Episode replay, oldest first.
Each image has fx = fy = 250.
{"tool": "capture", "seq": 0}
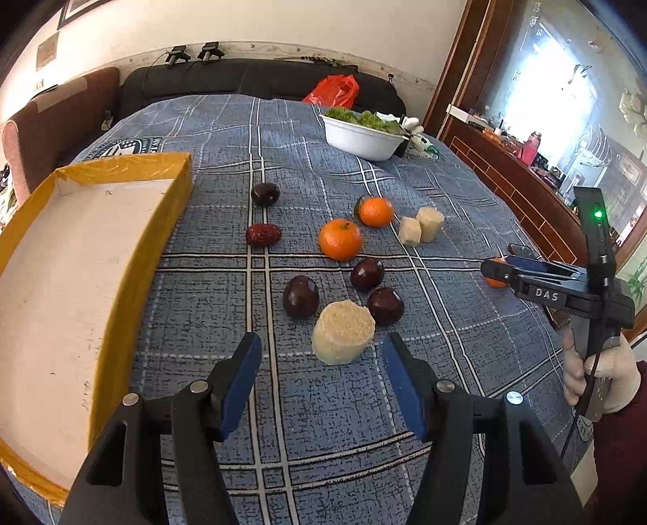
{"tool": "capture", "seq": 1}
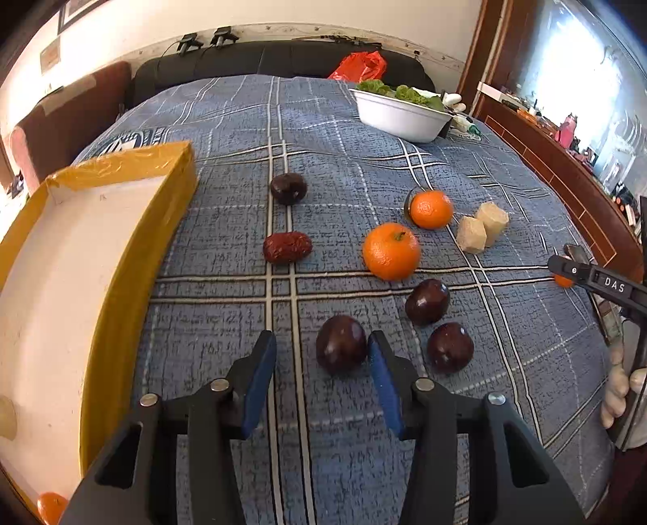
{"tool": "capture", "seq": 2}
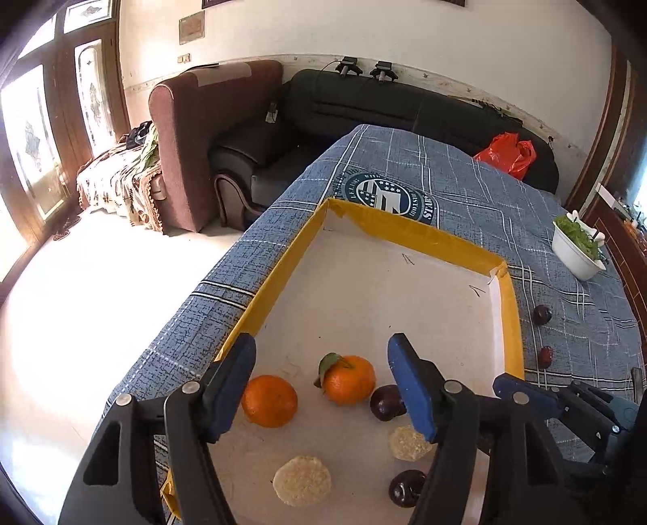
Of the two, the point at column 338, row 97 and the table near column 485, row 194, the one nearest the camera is the table near column 485, row 194.
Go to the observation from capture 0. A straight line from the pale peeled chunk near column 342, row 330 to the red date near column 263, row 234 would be 0.106 m long.
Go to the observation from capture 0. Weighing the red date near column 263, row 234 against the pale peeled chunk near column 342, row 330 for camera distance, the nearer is the pale peeled chunk.
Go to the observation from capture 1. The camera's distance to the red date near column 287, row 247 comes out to 0.148 m.
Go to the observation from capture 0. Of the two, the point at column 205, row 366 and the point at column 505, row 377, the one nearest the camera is the point at column 205, row 366.
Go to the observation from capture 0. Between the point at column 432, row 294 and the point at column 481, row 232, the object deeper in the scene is the point at column 481, row 232.
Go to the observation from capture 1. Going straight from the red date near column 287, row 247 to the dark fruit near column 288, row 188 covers 0.058 m.
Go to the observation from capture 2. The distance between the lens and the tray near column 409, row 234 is 0.268 m.
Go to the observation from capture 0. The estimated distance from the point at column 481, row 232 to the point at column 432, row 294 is 0.191 m.
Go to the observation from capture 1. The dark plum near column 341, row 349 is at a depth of 0.108 m.
